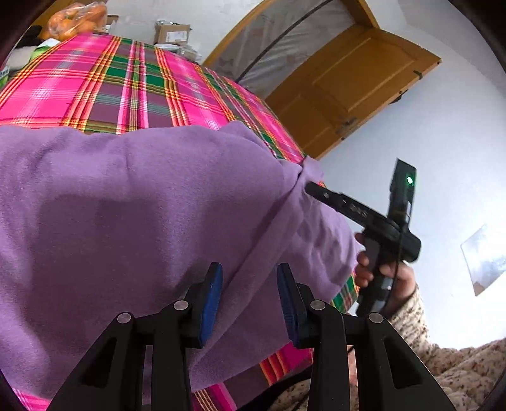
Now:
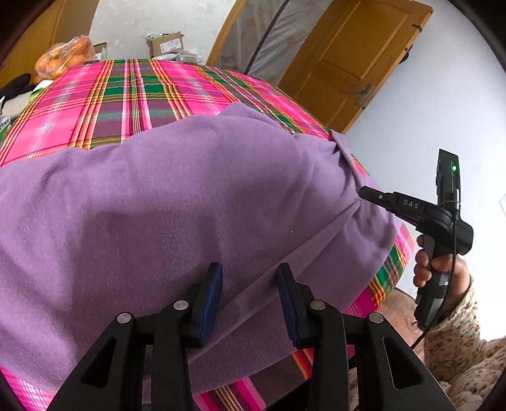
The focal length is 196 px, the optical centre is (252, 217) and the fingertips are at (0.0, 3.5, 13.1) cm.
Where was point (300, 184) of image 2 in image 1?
[281, 207]
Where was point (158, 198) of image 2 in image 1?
[158, 204]
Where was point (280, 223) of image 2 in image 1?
[261, 241]
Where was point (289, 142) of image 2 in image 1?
[276, 167]
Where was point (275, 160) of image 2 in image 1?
[263, 183]
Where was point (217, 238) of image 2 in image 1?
[206, 248]
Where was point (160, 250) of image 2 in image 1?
[154, 256]
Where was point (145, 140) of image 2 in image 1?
[148, 139]
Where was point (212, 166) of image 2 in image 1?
[210, 180]
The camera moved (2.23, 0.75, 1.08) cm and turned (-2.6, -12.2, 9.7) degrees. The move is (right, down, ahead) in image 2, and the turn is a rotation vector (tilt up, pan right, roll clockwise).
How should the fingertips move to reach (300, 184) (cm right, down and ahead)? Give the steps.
In image 1: (281, 207)
Lens distortion: too large to triangulate
Depth ~ 19.4 cm
Right of the camera ~ 4.9 cm
Down from the camera ~ -3.4 cm
From the fingertips = (right, down, depth) - fingertips = (4.9, -3.4, 19.4) - (0.0, 3.5, 13.1) = (4.9, -6.9, 6.3) cm
Is that point where the fingertips would close? no
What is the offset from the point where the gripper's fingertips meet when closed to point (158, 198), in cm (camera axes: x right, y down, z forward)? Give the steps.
In image 1: (158, 204)
Lens distortion: small
With the camera's turn undone = (158, 204) rotated by (2.6, 12.2, -9.7) degrees = (203, 208)
Shift in x = 203 - 158 = 45 px
Pixels from centre = 203 - 252 = -49 px
Depth = (focal length * move right - pixels from centre * move ahead) / shift = (196 * 2.23 - (-49) * 1.08) / 45 = (437.08 - (-52.92)) / 45 = 490 / 45 = 10.9 cm
Right of the camera ~ -5.7 cm
Down from the camera ~ -1.2 cm
From the fingertips = (right, down, depth) - fingertips = (-5.7, -1.2, 10.9) - (0.0, 3.5, 13.1) = (-5.7, -4.7, -2.2) cm
Is that point where the fingertips would close? no
